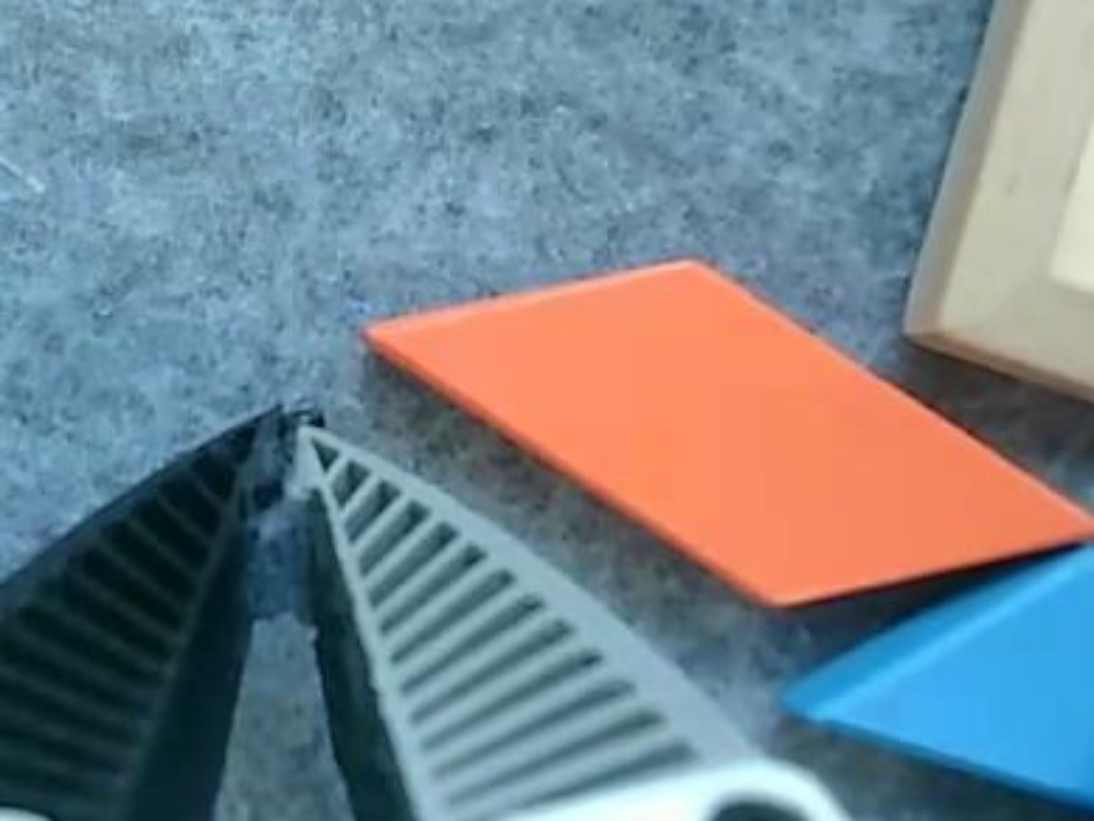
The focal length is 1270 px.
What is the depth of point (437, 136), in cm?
13.5
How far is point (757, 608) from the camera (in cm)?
13.1
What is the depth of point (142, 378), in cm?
13.2
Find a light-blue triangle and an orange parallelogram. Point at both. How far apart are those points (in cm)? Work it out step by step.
Light-blue triangle: pixel (1008, 687), depth ≈ 12.2 cm
Orange parallelogram: pixel (701, 420), depth ≈ 12.4 cm
Offset across the image ≈ 3.8 cm
Depth offset = 12.4 - 12.2 = 0.2 cm
Distance = sqrt(offset across the image^2 + depth offset^2) = sqrt(3.8^2 + 0.2^2) = 3.8 cm
